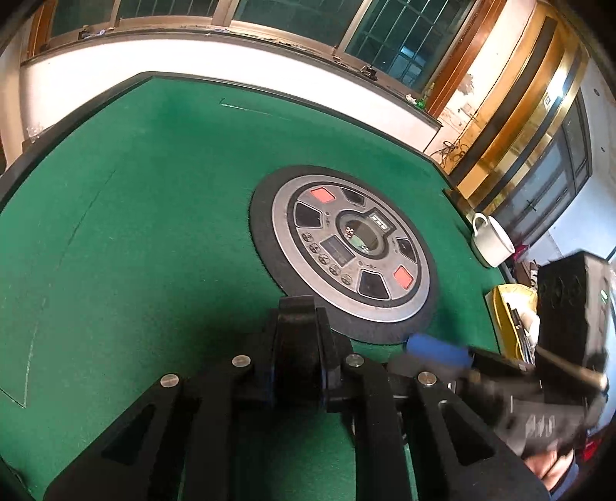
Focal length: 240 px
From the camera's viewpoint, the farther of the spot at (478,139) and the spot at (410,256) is the spot at (478,139).
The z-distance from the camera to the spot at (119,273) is 12.2 cm.
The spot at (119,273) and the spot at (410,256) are 27.2 cm apart.
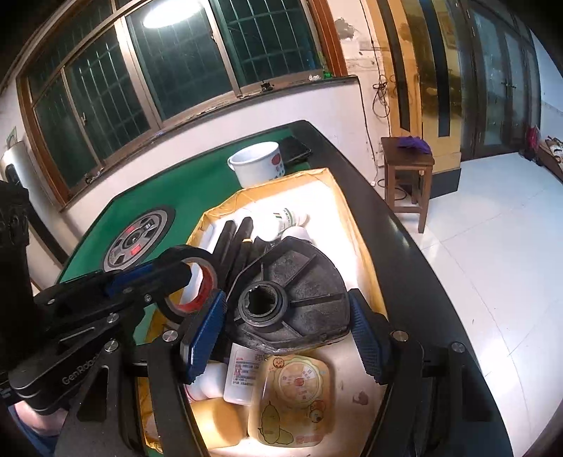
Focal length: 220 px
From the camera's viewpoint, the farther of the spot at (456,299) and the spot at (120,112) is the spot at (120,112).
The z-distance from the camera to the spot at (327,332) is 9.8 cm.
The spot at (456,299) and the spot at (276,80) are 160.3 cm apart.
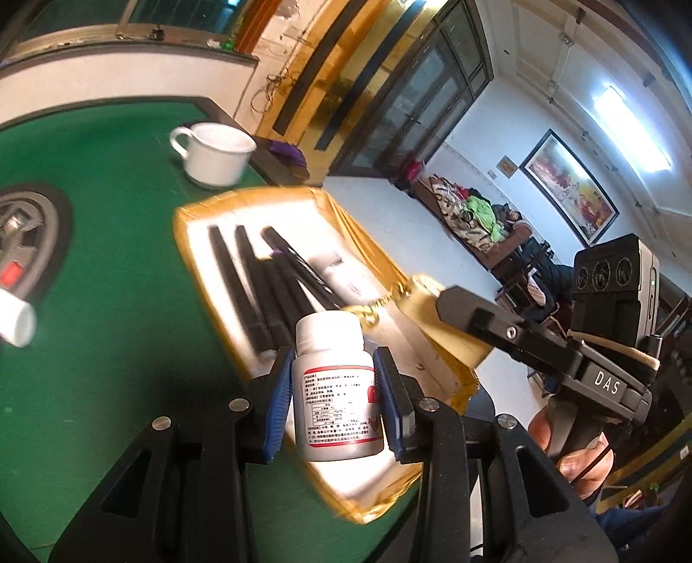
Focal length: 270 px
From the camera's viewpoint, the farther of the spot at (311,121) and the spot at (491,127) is the spot at (491,127).
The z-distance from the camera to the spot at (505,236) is 313.7 cm.
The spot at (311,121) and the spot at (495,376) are 228.8 cm apart.
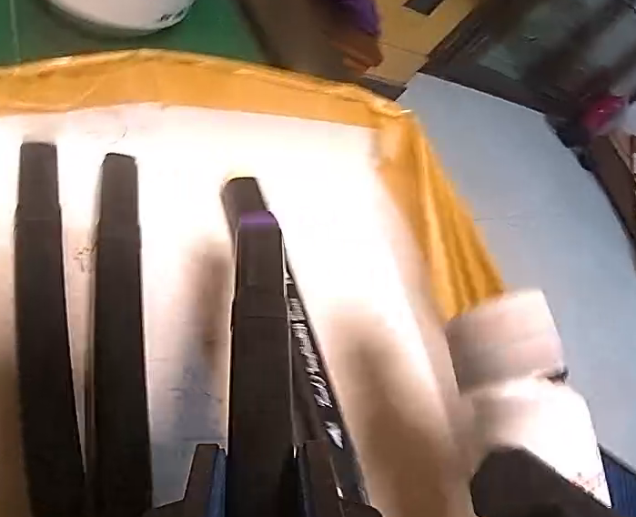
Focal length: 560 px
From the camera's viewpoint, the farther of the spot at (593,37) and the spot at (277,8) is the spot at (593,37).
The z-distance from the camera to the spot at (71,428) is 12.4 cm.
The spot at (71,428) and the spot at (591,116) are 390.6 cm apart.
